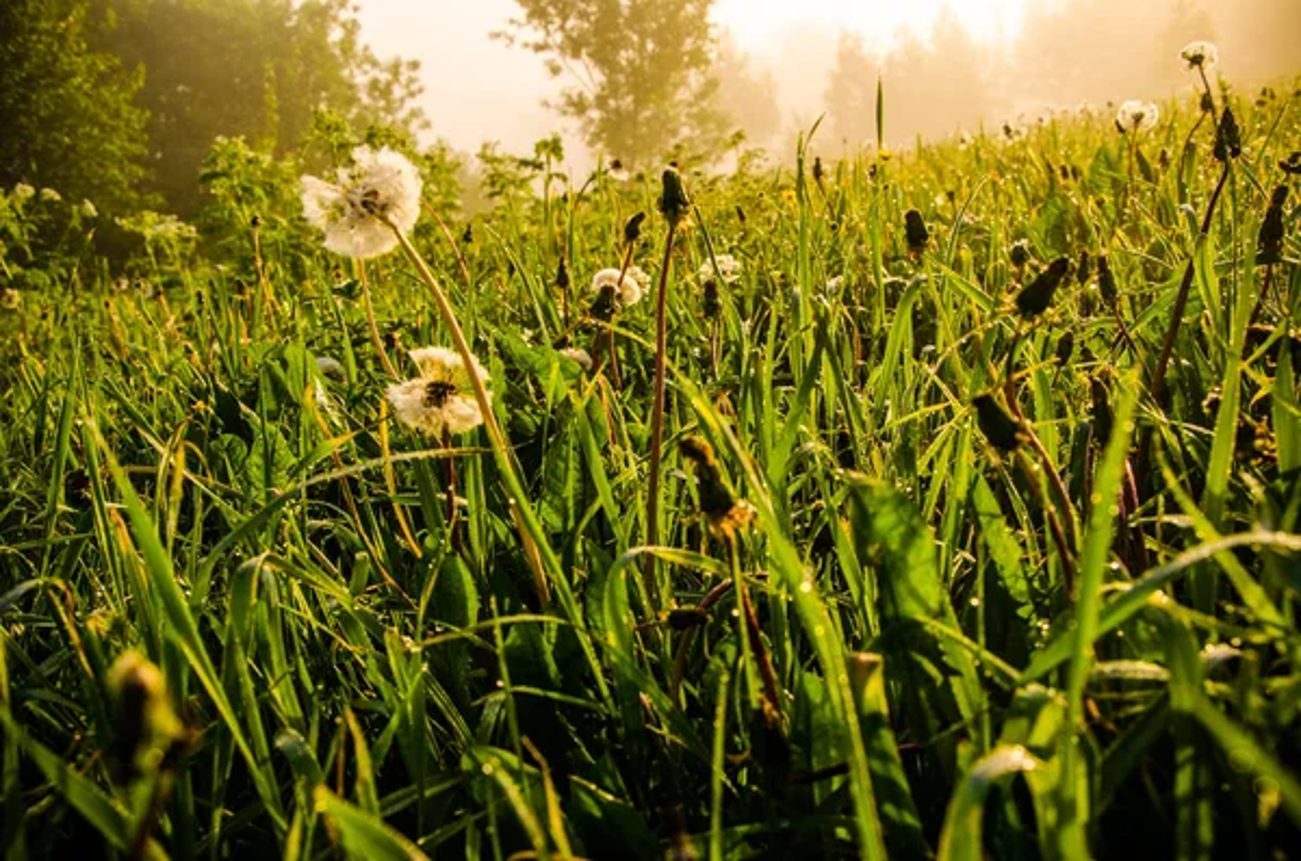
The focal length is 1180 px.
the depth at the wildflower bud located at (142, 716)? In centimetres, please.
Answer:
24.7 centimetres
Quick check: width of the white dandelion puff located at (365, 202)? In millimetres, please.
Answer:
47 millimetres
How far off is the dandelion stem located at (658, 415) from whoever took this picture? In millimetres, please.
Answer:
434 millimetres
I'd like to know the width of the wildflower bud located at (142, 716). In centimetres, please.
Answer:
1.2 centimetres
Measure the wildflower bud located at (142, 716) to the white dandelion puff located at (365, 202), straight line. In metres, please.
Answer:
0.269 metres
